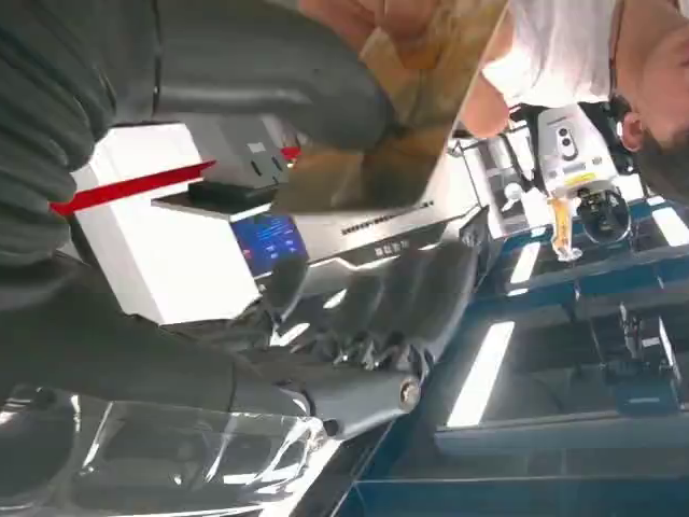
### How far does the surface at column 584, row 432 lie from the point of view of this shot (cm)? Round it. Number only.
212

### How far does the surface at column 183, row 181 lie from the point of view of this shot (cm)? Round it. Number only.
149

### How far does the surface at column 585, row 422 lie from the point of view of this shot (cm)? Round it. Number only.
212

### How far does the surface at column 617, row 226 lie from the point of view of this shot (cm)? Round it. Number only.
189

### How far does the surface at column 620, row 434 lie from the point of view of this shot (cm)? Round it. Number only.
203

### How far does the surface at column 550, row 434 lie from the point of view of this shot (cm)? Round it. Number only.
221

